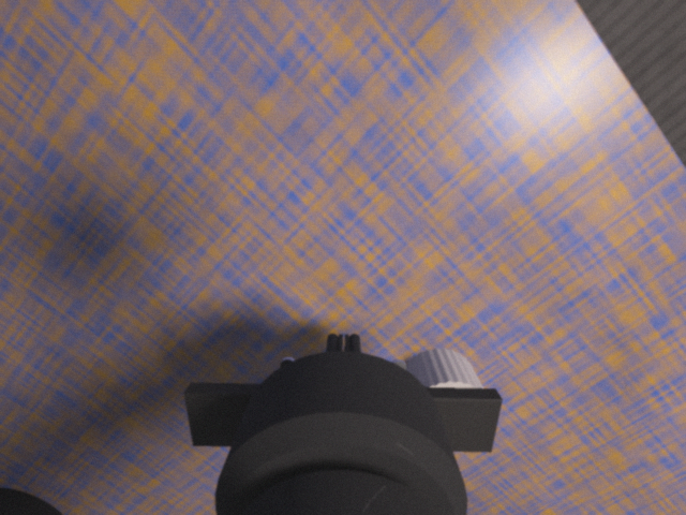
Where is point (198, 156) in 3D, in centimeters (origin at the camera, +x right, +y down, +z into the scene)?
(-7.0, -4.9, 15.2)

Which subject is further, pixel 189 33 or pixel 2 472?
pixel 2 472

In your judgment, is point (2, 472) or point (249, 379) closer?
point (249, 379)

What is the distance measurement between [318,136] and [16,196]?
159mm

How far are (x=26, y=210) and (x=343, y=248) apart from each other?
0.167m

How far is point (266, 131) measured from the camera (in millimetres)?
147

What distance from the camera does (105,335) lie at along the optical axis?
7.36 inches

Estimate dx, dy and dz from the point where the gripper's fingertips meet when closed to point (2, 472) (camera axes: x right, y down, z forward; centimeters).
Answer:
(-24.7, 11.5, 7.8)

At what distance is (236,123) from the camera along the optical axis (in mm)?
147

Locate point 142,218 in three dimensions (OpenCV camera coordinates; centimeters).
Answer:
(-10.4, -2.0, 16.3)

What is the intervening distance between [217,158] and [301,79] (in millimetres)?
54

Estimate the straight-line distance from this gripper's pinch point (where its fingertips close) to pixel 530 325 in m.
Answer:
0.106

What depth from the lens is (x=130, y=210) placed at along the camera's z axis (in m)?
0.162

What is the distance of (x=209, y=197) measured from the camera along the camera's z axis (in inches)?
6.23

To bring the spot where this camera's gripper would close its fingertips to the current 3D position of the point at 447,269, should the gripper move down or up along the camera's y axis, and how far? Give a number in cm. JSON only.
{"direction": "up", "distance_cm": 3.4}

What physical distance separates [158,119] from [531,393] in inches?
9.84

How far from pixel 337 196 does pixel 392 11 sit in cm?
8.0

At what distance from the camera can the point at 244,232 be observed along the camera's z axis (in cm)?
16.3

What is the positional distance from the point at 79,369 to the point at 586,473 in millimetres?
332

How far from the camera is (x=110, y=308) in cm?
18.1

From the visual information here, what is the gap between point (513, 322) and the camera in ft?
0.570

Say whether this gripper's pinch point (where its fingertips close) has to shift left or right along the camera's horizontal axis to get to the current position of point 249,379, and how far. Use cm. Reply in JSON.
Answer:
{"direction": "left", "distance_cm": 5.8}

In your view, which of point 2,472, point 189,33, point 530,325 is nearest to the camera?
point 189,33

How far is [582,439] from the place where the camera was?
19.8cm

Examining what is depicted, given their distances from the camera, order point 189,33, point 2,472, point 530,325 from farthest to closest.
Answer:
point 2,472
point 530,325
point 189,33

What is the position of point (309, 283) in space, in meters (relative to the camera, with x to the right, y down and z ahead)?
(-0.018, 0.014, 0.171)

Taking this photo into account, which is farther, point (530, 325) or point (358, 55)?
point (530, 325)
